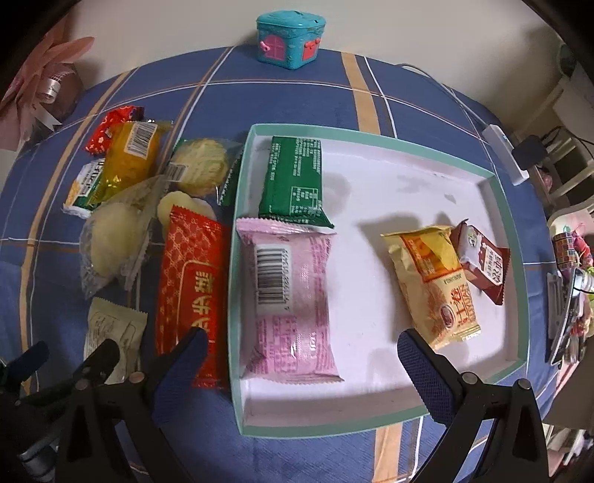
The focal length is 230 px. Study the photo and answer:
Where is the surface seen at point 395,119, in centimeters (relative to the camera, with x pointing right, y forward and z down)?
(12.0, 22.8, -17.7)

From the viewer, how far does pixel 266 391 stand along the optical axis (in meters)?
0.141

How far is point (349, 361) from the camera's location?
152mm

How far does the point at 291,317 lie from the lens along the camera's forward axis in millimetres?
124

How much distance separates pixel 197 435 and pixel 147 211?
17.0 centimetres

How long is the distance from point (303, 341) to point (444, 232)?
0.130m

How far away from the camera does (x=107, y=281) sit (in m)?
0.134

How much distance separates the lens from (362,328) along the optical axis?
159mm

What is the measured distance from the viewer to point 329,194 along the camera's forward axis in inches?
7.29

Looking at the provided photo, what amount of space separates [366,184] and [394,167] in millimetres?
44

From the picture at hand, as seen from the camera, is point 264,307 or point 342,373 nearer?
point 264,307

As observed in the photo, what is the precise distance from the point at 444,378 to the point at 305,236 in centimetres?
11.2

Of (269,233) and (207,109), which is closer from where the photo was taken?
(269,233)

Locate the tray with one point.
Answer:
(516, 297)

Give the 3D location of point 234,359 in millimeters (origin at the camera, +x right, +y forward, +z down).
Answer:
(-40, 126, 59)

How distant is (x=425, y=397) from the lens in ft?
0.228

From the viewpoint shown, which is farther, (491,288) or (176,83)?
(176,83)

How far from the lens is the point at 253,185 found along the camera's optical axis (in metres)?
0.172
